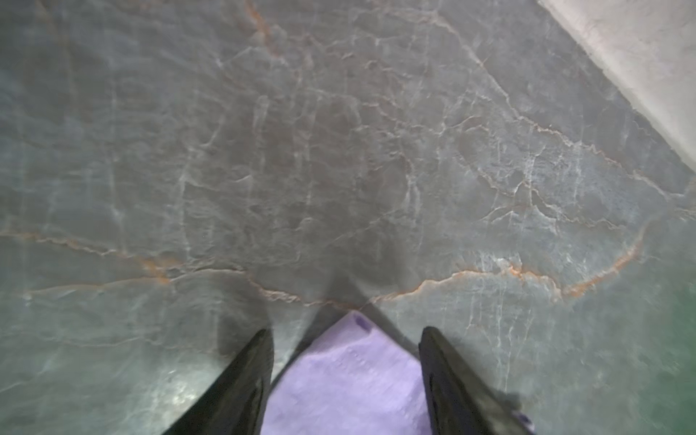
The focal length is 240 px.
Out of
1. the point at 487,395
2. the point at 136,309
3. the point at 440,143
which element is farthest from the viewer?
the point at 440,143

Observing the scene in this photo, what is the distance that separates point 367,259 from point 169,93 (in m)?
0.094

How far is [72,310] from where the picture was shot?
3.14 inches

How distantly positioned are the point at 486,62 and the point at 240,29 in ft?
0.362

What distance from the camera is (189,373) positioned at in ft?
0.299

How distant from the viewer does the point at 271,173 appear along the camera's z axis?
0.094 metres

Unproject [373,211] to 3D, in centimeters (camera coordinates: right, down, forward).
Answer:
(1.1, 0.1, 10.7)

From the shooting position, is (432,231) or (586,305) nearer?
(432,231)

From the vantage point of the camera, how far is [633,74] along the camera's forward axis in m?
0.150

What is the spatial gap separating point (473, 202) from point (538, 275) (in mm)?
62

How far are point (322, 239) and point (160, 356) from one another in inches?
2.75

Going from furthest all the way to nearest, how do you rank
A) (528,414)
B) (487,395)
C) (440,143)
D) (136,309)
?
(528,414), (440,143), (136,309), (487,395)

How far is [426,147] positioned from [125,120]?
114 mm

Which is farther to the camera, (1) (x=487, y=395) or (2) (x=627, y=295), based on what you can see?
(2) (x=627, y=295)

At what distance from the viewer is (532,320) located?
0.457 feet

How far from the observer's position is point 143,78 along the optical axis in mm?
81

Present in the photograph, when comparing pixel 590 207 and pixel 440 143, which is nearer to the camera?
pixel 440 143

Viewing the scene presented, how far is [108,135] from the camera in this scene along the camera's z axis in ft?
0.260

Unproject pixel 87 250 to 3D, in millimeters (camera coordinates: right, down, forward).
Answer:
(-85, 13, 80)

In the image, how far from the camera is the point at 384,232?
4.30 inches

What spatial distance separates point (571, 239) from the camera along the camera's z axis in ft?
0.471

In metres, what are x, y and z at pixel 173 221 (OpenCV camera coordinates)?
(-0.062, 0.004, 0.086)

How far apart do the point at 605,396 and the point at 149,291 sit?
27.1cm
